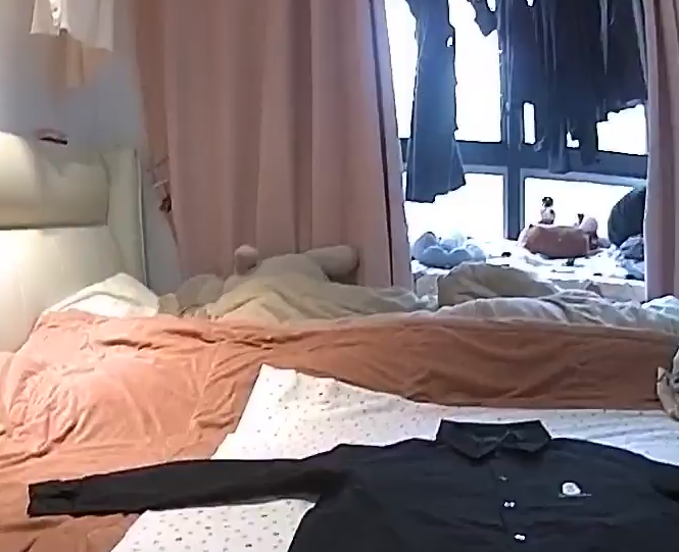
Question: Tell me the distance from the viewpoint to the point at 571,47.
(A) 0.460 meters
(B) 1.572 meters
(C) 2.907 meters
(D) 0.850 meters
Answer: B

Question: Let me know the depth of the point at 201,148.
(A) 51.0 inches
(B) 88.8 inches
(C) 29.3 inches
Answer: A

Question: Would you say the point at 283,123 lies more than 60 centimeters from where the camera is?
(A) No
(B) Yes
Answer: B

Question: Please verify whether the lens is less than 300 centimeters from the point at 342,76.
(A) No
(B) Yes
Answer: B

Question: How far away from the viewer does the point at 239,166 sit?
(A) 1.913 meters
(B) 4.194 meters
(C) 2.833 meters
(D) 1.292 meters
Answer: D

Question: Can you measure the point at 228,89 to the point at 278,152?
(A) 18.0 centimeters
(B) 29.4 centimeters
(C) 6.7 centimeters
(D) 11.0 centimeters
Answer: A

